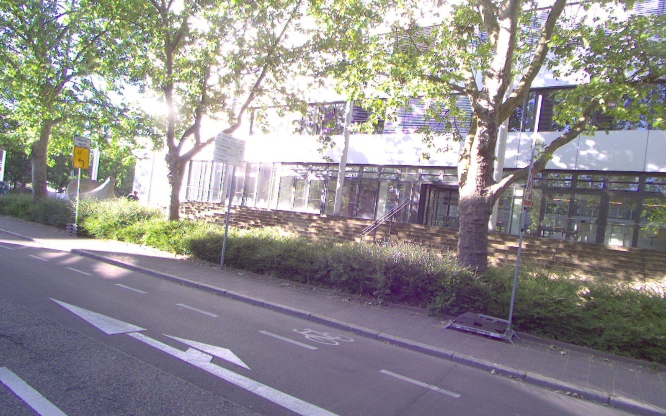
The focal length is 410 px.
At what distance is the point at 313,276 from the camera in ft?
32.5

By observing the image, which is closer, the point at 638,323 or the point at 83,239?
the point at 638,323

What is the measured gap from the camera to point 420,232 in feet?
56.0

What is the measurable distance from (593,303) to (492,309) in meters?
1.89

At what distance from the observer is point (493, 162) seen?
8620 millimetres

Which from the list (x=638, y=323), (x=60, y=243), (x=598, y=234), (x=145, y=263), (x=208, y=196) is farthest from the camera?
(x=208, y=196)

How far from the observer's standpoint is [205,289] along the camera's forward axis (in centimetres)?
893

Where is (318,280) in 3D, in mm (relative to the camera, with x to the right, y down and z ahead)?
(-356, 1686, 9904)

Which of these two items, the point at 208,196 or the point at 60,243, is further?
the point at 208,196

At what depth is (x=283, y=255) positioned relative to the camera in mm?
10866

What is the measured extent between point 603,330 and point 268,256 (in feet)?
24.9

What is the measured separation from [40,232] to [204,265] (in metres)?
8.44

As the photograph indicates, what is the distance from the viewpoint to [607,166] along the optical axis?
696 inches

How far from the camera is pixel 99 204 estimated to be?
18.3 meters

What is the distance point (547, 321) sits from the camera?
7.10 metres

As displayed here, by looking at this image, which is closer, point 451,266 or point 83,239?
point 451,266

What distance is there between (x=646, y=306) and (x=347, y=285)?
5.79 m

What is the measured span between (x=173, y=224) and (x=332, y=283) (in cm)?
669

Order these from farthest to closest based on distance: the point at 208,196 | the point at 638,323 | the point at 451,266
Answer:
the point at 208,196 → the point at 451,266 → the point at 638,323

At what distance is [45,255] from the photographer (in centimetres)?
1077

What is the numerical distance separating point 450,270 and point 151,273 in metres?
7.02

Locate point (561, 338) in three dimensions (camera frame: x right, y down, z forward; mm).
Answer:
(3981, 2181, 6948)

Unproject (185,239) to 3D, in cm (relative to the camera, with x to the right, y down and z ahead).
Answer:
(-450, 92, 1270)
